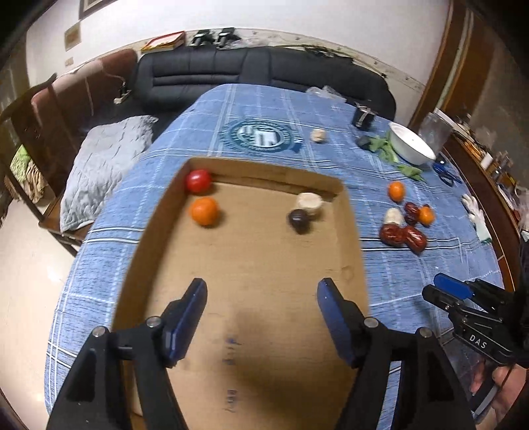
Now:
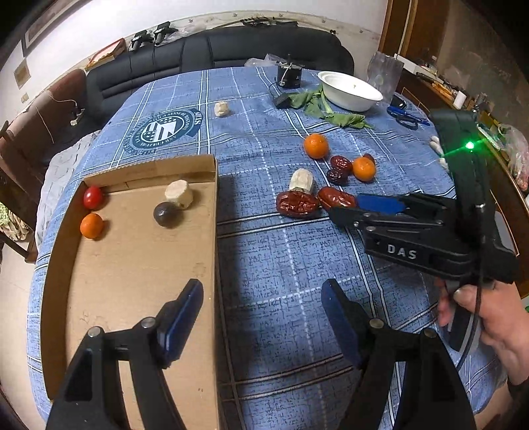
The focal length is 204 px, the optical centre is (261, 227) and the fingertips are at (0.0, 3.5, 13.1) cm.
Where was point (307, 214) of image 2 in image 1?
[398, 243]
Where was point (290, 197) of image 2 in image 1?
[393, 229]
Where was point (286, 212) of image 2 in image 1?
[386, 239]
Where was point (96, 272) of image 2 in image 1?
[210, 262]
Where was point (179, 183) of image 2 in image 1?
[310, 195]
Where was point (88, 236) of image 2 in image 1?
[201, 221]
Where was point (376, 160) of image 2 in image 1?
[432, 210]
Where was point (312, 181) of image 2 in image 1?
[402, 220]
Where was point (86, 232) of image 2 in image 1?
[200, 216]
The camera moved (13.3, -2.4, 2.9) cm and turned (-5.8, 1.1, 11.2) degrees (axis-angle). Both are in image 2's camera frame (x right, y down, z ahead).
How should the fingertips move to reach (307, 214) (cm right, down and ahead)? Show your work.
Match in image 1: (398, 243)
Lens distortion: too large to triangulate
Depth ≈ 20.3 cm
Right of the camera ≈ 4.8 cm
Down from the camera ≈ -1.4 cm
Offset = (right, down, depth) - fingertips = (4.8, -1.4, 20.3) - (0.0, 3.5, 13.1) = (4.8, -4.9, 7.2) cm
Between the fingers? no
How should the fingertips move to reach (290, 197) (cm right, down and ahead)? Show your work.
Match in image 1: (393, 229)
Lens distortion: too large to triangulate
Depth ≈ 19.7 cm
Right of the camera = (x - centre x) × depth / focal length = (290 - 261) × 19.7 / 204 = 2.8 cm
Down from the camera = (y - centre y) × depth / focal length = (197 - 227) × 19.7 / 204 = -2.9 cm
Offset = (right, down, depth) - fingertips = (2.8, -2.9, 19.7) - (0.0, 3.5, 13.1) = (2.8, -6.4, 6.6) cm
Between the fingers? no
